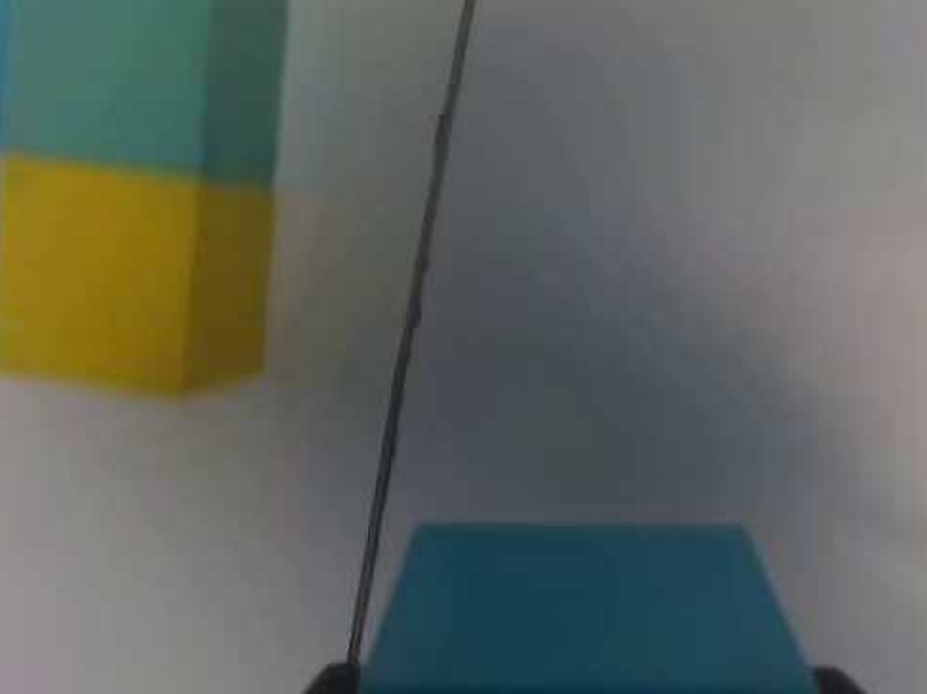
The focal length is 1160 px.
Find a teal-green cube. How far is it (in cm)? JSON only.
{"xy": [144, 65], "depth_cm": 23.6}
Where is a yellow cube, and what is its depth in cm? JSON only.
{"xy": [130, 285], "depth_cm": 24.2}
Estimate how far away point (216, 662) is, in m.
0.30
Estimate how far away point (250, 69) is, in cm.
25.3
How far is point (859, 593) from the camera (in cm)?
26.4
